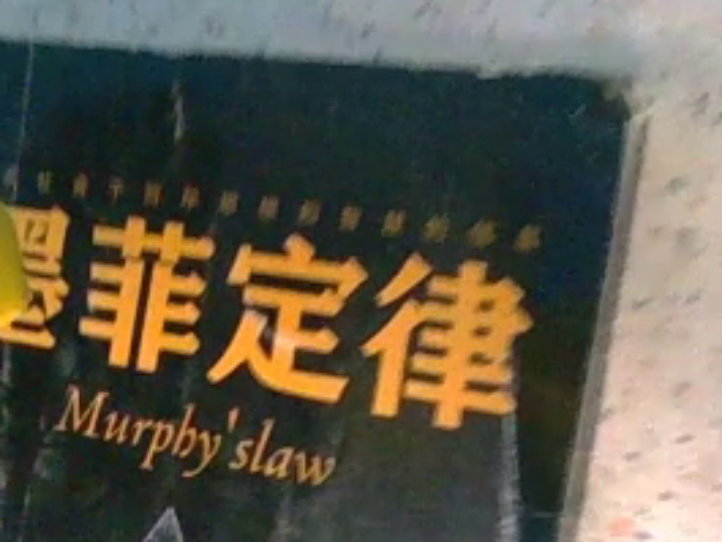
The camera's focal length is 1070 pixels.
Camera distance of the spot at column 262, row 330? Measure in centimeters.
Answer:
Maybe 19.2 centimeters.
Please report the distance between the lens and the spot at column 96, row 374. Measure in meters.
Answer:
Maybe 0.204 meters.
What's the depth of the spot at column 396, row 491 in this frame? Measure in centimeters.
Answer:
The spot at column 396, row 491 sits about 17.8 centimeters away.
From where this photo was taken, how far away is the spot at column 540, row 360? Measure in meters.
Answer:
Its depth is about 0.171 meters.
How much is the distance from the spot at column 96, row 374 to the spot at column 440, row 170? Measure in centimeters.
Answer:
It comes to 7.6 centimeters.
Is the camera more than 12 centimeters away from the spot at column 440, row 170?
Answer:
Yes
